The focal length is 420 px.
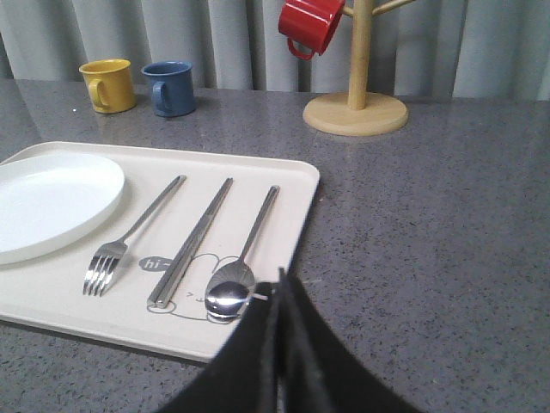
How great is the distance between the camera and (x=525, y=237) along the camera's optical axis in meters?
0.37

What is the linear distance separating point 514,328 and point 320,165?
26.4 cm

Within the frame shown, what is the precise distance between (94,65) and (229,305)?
1.767ft

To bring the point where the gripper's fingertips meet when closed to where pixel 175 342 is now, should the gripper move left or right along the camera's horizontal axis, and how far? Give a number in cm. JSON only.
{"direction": "left", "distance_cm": 6.9}

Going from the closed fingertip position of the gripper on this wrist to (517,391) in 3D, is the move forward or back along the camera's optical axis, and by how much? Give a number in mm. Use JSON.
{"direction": "forward", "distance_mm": 132}

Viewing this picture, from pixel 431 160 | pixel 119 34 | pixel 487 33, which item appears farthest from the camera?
pixel 119 34

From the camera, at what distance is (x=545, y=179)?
444 millimetres

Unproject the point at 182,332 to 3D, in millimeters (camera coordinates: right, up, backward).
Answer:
(-63, -95, -296)

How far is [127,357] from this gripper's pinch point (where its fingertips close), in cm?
20.7

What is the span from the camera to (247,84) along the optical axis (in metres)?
0.75

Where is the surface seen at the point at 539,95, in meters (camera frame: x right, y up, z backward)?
(0.398, 0.150, -0.636)

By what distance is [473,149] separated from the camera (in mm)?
509

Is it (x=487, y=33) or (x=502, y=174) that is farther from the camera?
(x=487, y=33)

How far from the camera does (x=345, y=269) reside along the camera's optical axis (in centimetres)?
34.2

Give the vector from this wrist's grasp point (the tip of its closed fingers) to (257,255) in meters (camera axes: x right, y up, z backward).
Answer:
(-0.016, -0.018, -0.246)

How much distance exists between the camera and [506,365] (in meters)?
0.26

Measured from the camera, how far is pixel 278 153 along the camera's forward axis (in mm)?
524

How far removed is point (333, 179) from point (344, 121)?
13.8 cm

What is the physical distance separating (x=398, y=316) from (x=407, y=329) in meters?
0.01

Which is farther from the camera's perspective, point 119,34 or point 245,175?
point 119,34

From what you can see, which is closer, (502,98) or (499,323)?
(499,323)

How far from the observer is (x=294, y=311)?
9.3 cm

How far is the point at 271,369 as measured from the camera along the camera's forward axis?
0.239 feet

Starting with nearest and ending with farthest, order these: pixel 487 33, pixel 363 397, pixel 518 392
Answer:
pixel 363 397 → pixel 518 392 → pixel 487 33

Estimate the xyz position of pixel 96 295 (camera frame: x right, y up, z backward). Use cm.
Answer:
(-13.7, -7.7, -33.1)

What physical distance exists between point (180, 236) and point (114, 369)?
13.8 centimetres

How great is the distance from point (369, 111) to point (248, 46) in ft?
0.84
